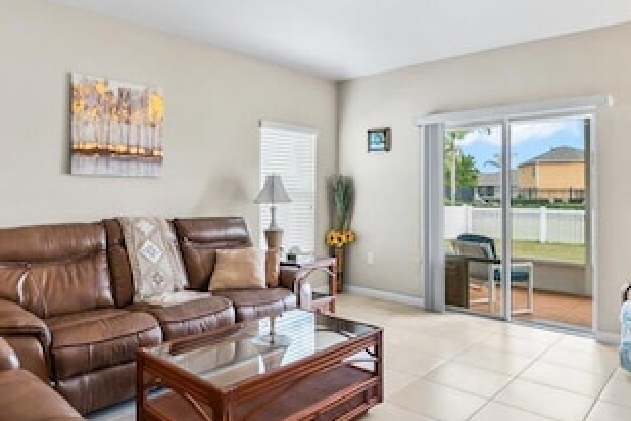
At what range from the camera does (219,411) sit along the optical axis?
6.20 feet

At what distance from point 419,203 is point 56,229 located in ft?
11.9

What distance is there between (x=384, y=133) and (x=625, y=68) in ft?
7.48

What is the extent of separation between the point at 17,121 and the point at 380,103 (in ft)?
12.4

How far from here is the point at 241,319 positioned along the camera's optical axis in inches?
130

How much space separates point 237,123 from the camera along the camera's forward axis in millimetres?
4725

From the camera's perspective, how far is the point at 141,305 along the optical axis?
124 inches

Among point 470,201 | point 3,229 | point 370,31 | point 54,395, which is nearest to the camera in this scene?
point 54,395

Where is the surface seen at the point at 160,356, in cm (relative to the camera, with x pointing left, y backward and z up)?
(78, -228, -71)

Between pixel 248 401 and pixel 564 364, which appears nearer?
pixel 248 401

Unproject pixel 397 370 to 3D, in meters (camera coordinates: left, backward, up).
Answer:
(-0.54, -3.38, -1.11)

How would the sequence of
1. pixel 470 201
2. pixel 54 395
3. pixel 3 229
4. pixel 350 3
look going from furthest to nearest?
pixel 470 201 > pixel 350 3 > pixel 3 229 > pixel 54 395

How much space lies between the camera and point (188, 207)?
14.2ft

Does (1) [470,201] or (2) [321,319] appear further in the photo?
(1) [470,201]

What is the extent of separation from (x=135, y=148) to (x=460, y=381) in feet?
9.91

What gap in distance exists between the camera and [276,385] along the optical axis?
217 centimetres

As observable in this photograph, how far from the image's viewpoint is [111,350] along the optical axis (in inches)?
101

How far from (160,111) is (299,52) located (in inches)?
60.6

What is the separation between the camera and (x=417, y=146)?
5.28m

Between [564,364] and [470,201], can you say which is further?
[470,201]

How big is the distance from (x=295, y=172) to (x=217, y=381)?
3.57 metres

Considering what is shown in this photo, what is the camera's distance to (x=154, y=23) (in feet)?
12.5

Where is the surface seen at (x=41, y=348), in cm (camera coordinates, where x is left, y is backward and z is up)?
(142, -233, -71)
